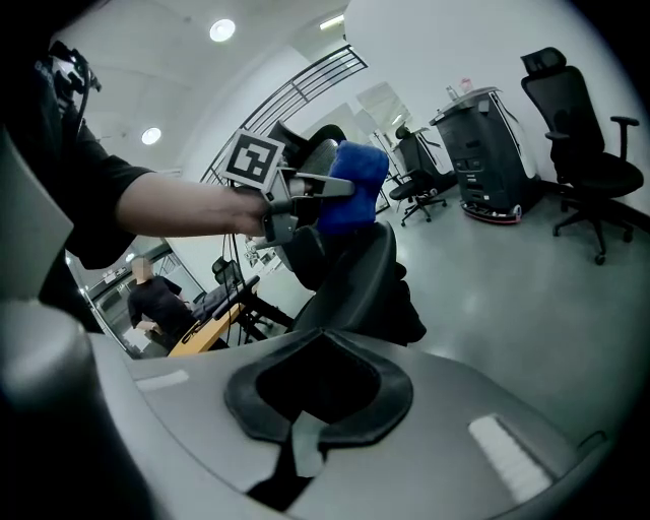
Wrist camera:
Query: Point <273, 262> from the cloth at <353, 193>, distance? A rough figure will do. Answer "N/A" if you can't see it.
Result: It's about 6.71 m.
